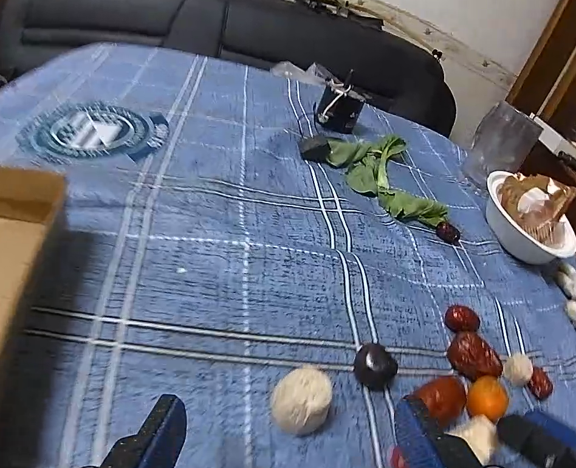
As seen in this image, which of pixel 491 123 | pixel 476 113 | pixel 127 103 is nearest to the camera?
pixel 127 103

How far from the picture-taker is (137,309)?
19.2 cm

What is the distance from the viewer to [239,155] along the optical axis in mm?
356

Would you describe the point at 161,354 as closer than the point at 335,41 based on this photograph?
Yes

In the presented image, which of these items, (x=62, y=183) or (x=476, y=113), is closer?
(x=62, y=183)

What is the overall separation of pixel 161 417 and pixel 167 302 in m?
0.12

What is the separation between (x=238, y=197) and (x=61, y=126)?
0.20 meters

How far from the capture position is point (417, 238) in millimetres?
327

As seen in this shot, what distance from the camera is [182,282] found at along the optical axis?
218 mm

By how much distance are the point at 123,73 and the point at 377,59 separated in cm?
99.0

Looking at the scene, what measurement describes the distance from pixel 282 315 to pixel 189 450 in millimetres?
101

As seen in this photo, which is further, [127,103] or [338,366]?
[127,103]

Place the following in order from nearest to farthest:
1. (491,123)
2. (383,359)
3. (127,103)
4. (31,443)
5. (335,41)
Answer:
(31,443) → (383,359) → (127,103) → (491,123) → (335,41)

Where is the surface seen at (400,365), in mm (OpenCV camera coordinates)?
(73, 82, 221)

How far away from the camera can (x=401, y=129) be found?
1.937ft

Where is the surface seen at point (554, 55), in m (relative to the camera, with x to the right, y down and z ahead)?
(0.965, -0.725, 1.015)

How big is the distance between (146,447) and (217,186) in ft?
0.81

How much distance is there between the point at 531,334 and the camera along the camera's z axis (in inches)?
11.57

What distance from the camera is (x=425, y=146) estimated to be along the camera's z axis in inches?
22.46

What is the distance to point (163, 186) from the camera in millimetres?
284

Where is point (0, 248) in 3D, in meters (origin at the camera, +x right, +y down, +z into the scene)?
(-0.177, 0.000, 0.182)

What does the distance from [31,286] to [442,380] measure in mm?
225

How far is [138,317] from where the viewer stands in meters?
0.19
